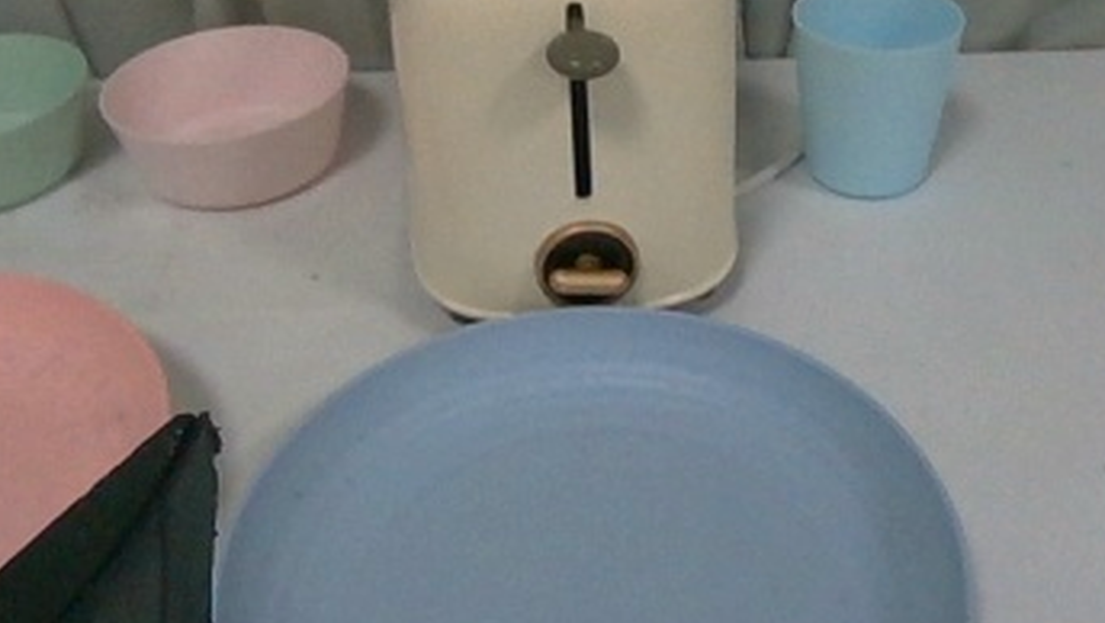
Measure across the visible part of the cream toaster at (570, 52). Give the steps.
Real size ≈ 12.5 cm
Opposite edges: (396, 65), (735, 41)
Size in pixels = √((735 − 396)² + (65 − 41)²) = 340 px
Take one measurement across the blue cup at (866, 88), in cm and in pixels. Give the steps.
Real size ≈ 6.5 cm
Opposite edges: (801, 88), (949, 88)
Size in pixels = 949 − 801 = 148 px
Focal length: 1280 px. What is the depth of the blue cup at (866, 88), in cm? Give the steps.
Depth = focal length × real size / size in pixels = 1280 × 6.5 / 148 = 56.2 cm
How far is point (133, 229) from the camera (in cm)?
59.0
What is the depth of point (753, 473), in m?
0.440
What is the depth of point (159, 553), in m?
0.087
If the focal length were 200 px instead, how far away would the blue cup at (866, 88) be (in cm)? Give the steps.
Depth = focal length × real size / size in pixels = 200 × 6.5 / 148 = 8.8 cm
